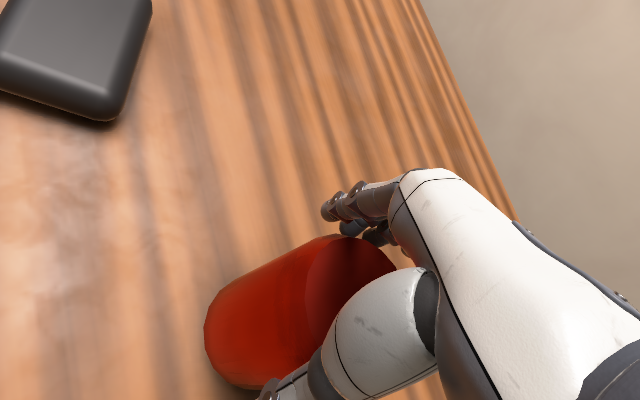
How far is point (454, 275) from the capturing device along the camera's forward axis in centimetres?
8.8

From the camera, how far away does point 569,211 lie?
3.429ft

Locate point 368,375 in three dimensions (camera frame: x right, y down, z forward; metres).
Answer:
(0.014, 0.049, 0.101)

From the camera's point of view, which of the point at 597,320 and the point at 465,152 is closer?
the point at 597,320

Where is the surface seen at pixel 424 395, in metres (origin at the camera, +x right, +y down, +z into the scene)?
(0.098, 0.184, 0.338)

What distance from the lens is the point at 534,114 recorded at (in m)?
1.093

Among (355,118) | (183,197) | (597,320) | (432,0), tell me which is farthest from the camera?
(432,0)

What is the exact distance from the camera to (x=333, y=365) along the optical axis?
10.9 cm

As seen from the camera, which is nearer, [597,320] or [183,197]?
[597,320]

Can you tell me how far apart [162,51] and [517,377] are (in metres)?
0.340

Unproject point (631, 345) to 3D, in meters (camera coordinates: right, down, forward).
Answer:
(0.053, 0.025, 0.062)

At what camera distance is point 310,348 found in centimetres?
15.8

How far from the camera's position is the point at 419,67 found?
592 millimetres

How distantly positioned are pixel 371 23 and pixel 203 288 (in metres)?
0.474

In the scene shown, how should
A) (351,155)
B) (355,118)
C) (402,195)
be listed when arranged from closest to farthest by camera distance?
1. (402,195)
2. (351,155)
3. (355,118)

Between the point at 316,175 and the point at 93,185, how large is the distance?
7.59 inches

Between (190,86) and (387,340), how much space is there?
0.290 metres

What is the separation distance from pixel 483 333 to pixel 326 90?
1.263ft

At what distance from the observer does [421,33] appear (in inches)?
25.51

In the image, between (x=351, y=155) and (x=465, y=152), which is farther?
(x=465, y=152)

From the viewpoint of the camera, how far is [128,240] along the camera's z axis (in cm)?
23.9

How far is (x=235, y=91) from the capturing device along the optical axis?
342 mm

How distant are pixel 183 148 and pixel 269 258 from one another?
0.113 m
